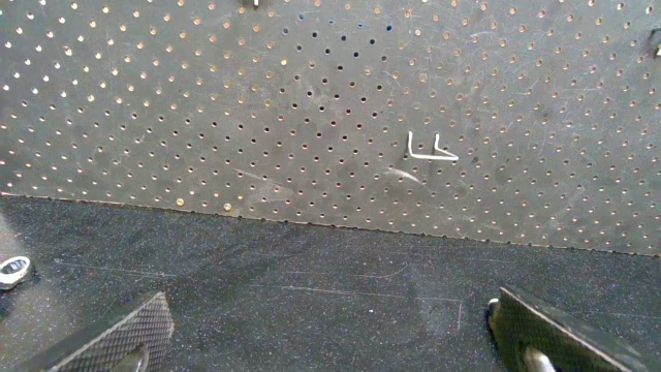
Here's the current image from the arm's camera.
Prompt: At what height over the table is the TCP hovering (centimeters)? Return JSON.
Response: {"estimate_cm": 15.1}

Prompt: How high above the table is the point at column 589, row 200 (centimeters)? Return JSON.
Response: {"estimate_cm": 6.6}

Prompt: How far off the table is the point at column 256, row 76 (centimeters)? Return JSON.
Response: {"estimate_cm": 15.5}

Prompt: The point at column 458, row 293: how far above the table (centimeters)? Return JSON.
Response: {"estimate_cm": 0.0}

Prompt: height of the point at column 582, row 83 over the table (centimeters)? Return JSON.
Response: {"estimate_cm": 18.2}

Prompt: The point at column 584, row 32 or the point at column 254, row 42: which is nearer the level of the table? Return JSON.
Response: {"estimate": "point at column 254, row 42"}

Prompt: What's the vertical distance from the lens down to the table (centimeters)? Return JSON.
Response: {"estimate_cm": 23.1}

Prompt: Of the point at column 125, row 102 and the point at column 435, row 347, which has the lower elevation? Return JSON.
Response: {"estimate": "point at column 435, row 347"}

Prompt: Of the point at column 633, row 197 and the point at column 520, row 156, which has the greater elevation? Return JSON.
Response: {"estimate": "point at column 520, row 156"}

